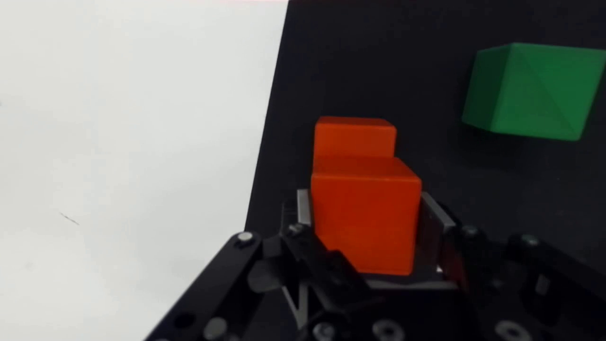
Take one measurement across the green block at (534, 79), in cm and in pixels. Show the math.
Physical span ≈ 5.0 cm
Edges: (528, 136), (539, 44)
Apparent span = √((539 − 528)² + (136 − 44)²) = 93 px
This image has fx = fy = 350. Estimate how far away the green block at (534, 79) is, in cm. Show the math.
Depth = focal length × physical span / apparent span = 350 × 5.0 / 93 = 18.8 cm
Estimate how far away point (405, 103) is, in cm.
25.9
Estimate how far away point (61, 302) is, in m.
0.355
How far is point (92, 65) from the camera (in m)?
0.281
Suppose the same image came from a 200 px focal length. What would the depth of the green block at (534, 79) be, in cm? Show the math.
Depth = focal length × physical span / apparent span = 200 × 5.0 / 93 = 10.8 cm
